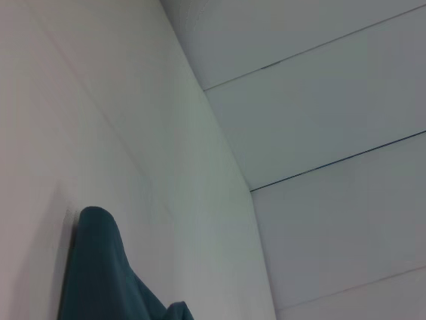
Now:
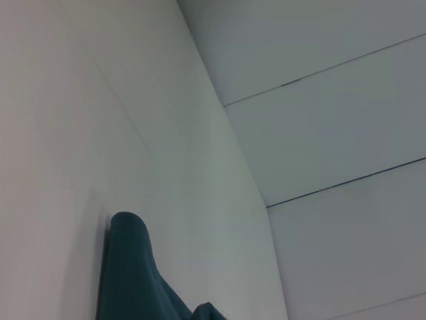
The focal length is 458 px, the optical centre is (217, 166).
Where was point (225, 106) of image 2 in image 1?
[205, 91]
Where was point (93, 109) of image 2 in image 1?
[56, 100]
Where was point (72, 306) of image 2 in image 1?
[34, 309]
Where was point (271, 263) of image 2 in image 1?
[255, 246]
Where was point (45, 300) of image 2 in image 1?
[3, 305]
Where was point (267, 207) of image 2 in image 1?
[251, 191]
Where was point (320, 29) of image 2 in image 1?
[299, 9]
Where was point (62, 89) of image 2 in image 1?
[20, 81]
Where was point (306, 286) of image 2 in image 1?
[291, 268]
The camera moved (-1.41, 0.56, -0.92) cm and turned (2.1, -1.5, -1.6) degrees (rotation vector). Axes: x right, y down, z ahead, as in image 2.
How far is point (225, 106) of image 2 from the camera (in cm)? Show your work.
Same point in image 1: (205, 91)
Lens distortion: small
Without the rotation = (205, 91) rotated by (-2.1, 1.5, 1.6) degrees = (219, 108)
Shift in x = 219 - 225 = -6 px, too small to triangulate
Depth by eye ~ 113.0 cm
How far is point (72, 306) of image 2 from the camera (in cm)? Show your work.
Same point in image 1: (34, 309)
Lens distortion: small
Without the rotation = (34, 309) rotated by (-2.1, 1.5, 1.6) degrees = (42, 321)
Shift in x = 42 - 72 = -30 px
Pixels from centre = 42 - 217 = -175 px
Depth = (focal length * move right - pixels from centre * move ahead) / shift = (458 * (-1.41) - (-175) * (-0.92)) / (-30) = (-645.78 - 161) / (-30) = -806.78 / (-30) = 26.9 cm
